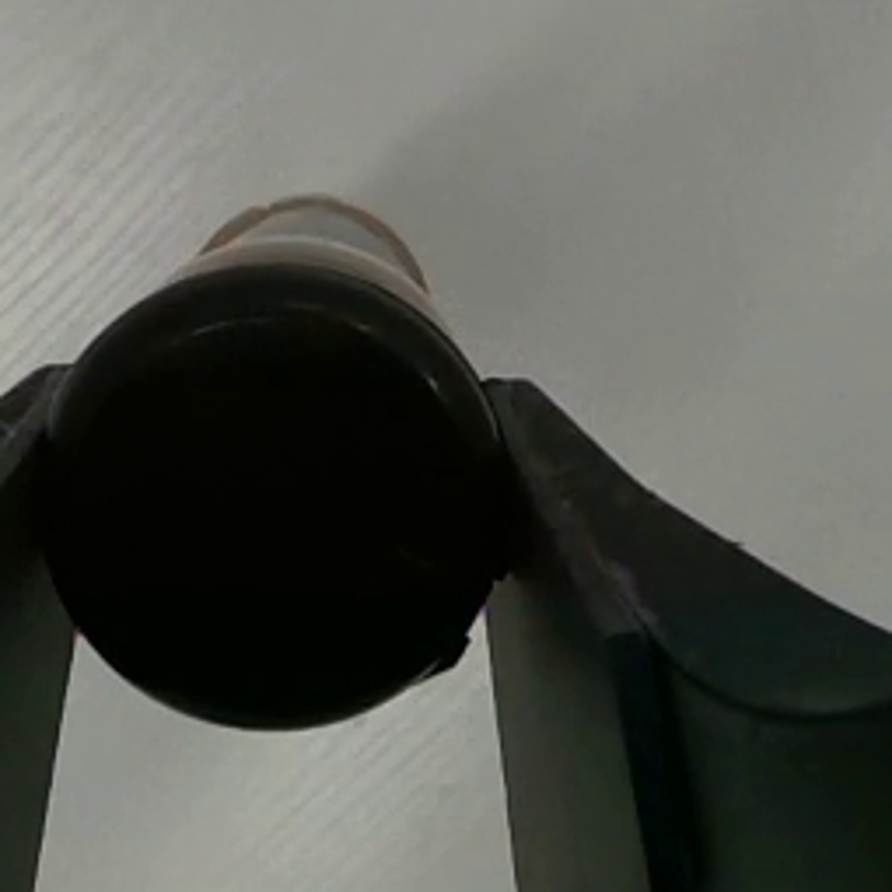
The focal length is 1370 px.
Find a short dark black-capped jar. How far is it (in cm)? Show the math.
Pixel: (278, 512)
Opposite edges: (164, 287), (382, 702)
Apparent size = sqrt((382 - 164)^2 + (702 - 287)^2) = 469 px
Physical size: about 4.2 cm
Depth = focal length * physical size / apparent size = 1370 * 4.2 / 469 = 12.3 cm
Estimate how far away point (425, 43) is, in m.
0.306
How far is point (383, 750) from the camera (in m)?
0.311
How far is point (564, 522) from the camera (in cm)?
10.0
